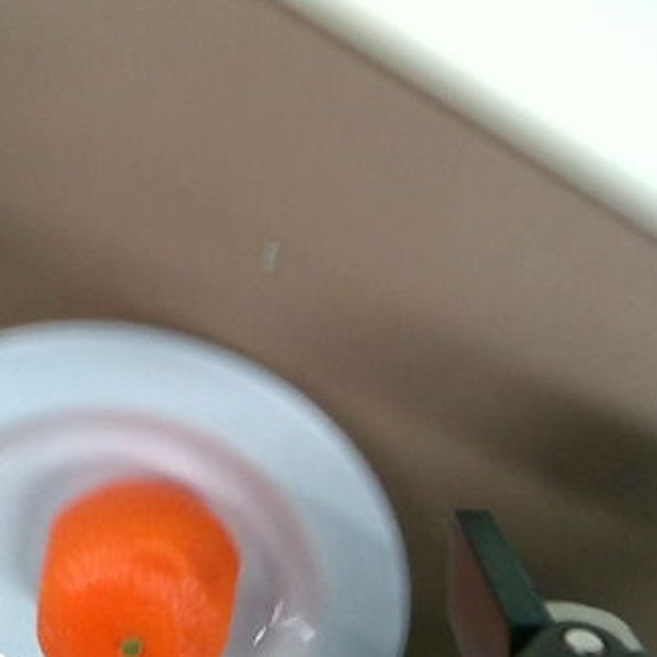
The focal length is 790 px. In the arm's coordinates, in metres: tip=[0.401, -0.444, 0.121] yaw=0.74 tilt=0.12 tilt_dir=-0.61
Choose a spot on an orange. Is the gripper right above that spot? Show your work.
Orange: at (136, 593)
Spot straight below the gripper: (231, 372)
Gap right in the image ≈ -0.032 m
Gap up in the image ≈ -0.064 m
Image right, in the arm's axes = (cos(yaw), sin(yaw)) = (cos(0.74), sin(0.74)) = (0.738, 0.674)
Image up, in the arm's axes = (-sin(yaw), cos(yaw)) = (-0.674, 0.738)
Move = gap right × image right + gap up × image up = -0.032 × (0.738, 0.674) + (-0.064) × (-0.674, 0.738) = (0.020, -0.069) m
New position = tip + move = (0.401, -0.444) + (0.020, -0.069) = (0.421, -0.513) m
Distance to move = √(0.020² + (-0.069)²) = 0.072 m
Lined up (within 0.02 m)? 0.072 ≥ 0.02, so no
